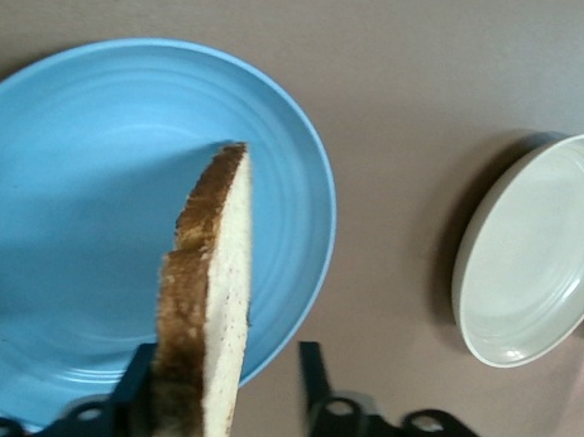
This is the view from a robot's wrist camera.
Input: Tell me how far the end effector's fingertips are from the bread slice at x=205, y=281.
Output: My estimate: 4.9cm.
